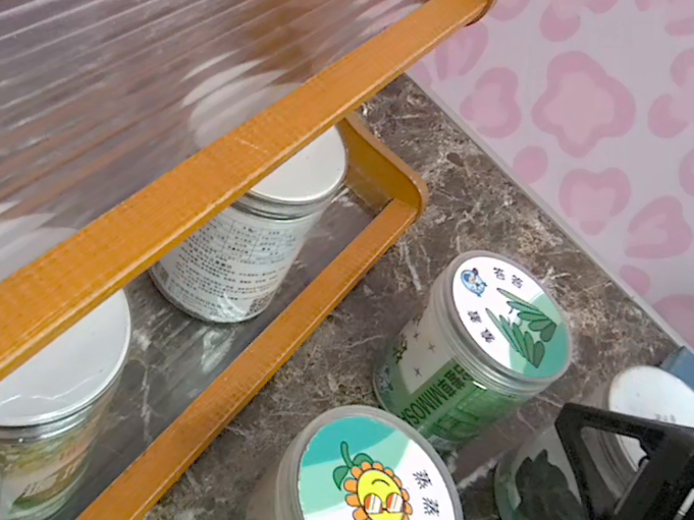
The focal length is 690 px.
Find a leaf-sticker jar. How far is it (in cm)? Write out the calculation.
Location: (485, 346)
Edges: (421, 313), (533, 396)
Apparent span = √((533 - 421)² + (396 - 313)²) = 139 px
Real span ≈ 7.2 cm
Distance = focal length · real span / apparent span = 690 · 7.2 / 139 = 35.7 cm
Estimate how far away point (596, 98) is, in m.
0.628
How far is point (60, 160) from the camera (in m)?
0.227
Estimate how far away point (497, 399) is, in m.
0.379
